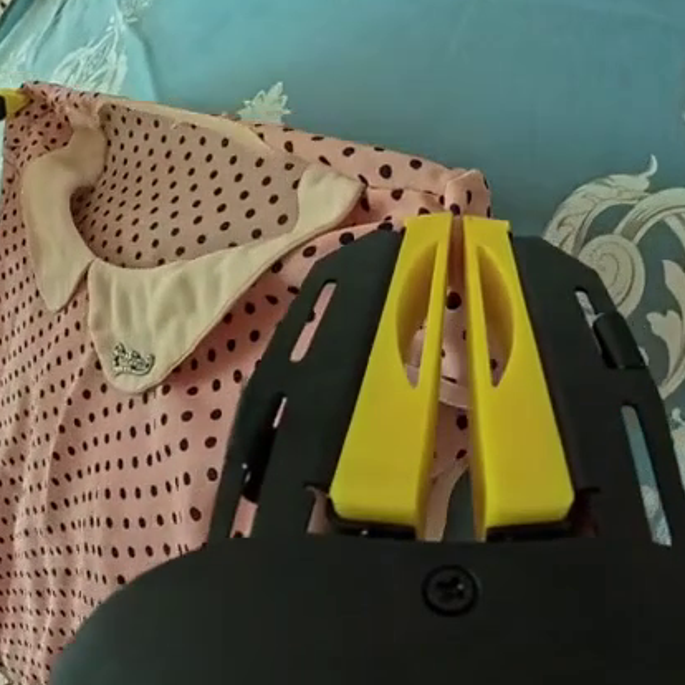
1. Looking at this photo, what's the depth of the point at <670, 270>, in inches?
9.1 inches
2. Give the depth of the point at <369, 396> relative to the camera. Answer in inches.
3.1 inches
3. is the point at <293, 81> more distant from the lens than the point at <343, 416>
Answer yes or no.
yes
